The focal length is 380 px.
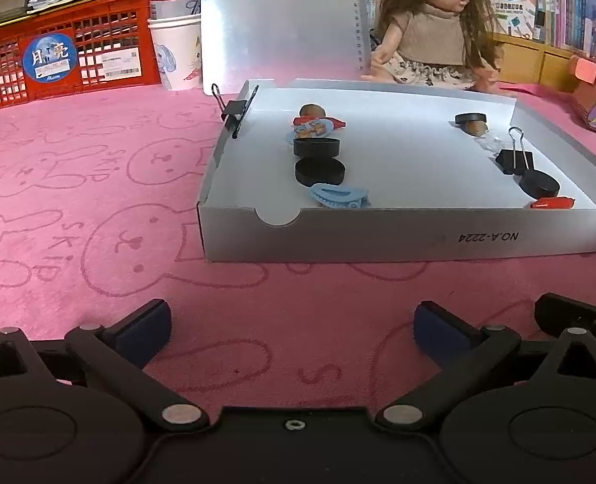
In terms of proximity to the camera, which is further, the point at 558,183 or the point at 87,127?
the point at 87,127

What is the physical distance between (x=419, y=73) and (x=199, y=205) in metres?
0.43

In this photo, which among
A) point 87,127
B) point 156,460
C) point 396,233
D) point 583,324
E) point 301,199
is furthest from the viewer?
point 87,127

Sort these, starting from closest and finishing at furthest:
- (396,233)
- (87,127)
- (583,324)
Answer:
(583,324) < (396,233) < (87,127)

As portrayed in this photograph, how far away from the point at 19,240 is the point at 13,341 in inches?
6.57

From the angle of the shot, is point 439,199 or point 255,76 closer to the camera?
point 439,199

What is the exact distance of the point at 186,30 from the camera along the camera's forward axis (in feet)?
1.32

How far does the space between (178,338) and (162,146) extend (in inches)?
8.11

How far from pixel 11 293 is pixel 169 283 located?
97 mm

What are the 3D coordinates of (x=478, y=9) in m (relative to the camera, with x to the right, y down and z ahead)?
(0.258, -0.322, 0.413)

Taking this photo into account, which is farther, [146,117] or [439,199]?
[146,117]

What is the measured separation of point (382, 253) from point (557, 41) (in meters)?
0.66

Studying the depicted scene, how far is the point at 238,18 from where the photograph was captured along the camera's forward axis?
1.367 feet

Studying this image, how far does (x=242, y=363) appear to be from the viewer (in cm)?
14.7

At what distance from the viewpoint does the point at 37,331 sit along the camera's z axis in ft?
0.48

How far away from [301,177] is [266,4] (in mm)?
317

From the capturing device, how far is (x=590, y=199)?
0.821 feet

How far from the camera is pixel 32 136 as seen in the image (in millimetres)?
341

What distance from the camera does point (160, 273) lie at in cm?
18.5

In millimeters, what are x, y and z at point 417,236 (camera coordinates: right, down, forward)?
(60, -2, 182)

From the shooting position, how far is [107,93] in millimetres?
460

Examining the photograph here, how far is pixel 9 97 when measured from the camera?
46.3cm

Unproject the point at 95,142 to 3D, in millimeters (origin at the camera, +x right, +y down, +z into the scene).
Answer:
(-194, -92, 314)
